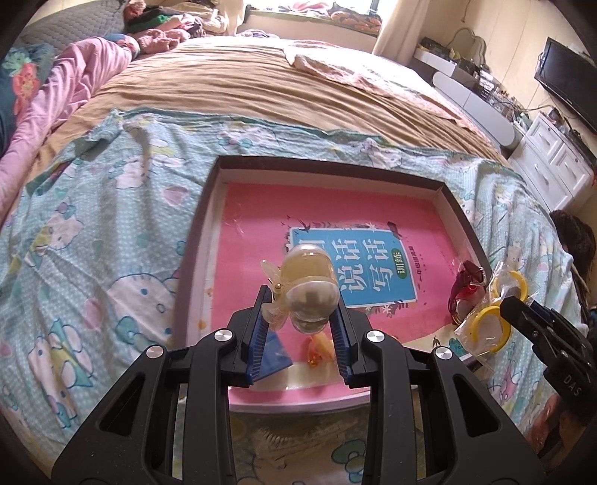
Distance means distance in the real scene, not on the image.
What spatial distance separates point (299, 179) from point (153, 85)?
0.56 metres

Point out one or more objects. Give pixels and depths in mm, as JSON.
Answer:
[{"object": "dark-rimmed box lid", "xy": [328, 168], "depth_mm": 251}]

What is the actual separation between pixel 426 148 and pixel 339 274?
14.18 inches

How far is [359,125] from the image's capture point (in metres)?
0.40

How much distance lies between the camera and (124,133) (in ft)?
0.97

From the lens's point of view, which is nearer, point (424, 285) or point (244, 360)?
point (244, 360)

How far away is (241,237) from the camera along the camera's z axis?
21.1cm

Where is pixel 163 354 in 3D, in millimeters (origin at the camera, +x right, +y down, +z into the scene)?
(-46, 40, 62)

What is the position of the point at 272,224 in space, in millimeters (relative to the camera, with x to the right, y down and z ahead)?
(-25, -14, 225)

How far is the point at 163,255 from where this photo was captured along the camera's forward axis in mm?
181

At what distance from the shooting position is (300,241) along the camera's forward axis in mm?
218

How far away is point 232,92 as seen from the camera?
423 mm

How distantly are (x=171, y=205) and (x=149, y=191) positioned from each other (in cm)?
4.0

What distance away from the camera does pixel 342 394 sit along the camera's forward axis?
0.464 ft

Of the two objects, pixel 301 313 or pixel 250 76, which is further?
pixel 250 76

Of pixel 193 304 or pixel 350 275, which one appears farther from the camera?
pixel 350 275

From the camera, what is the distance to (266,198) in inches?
9.59

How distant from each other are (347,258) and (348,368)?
0.498ft
